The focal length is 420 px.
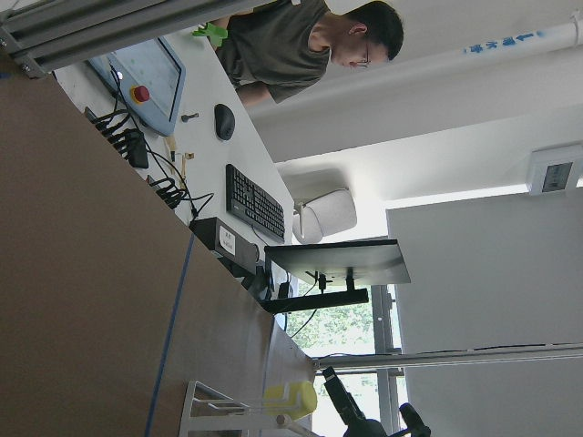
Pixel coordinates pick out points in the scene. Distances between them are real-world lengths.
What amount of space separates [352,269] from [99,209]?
2.376ft

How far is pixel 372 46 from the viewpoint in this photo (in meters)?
1.527

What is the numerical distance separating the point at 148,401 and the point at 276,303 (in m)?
0.654

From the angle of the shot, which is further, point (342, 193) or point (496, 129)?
point (342, 193)

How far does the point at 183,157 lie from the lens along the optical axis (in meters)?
0.984

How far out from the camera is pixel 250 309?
0.972 m

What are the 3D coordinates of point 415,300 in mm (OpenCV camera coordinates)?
(732, 473, 2504)

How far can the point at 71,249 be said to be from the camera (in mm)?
506

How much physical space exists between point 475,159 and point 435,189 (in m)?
0.317

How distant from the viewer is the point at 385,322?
2763 mm

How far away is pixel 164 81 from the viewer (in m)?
0.899

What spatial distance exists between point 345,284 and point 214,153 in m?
0.555

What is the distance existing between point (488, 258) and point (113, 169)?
236.2cm

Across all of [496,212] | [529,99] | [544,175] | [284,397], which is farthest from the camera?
[496,212]

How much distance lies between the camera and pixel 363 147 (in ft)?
7.531

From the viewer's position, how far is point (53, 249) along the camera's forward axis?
18.97 inches

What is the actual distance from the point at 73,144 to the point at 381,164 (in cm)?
204.2

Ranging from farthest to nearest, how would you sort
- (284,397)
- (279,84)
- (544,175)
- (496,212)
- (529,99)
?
(496,212) > (544,175) > (529,99) > (279,84) > (284,397)

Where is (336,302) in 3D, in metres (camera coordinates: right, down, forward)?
(0.125, 0.229, 1.187)

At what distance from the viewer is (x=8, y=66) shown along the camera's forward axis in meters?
0.454

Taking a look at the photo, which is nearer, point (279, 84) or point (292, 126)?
point (279, 84)

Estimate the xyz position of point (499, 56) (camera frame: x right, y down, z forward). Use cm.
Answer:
(105.9, -83.8, 215.5)

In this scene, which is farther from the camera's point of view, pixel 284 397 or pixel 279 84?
pixel 279 84
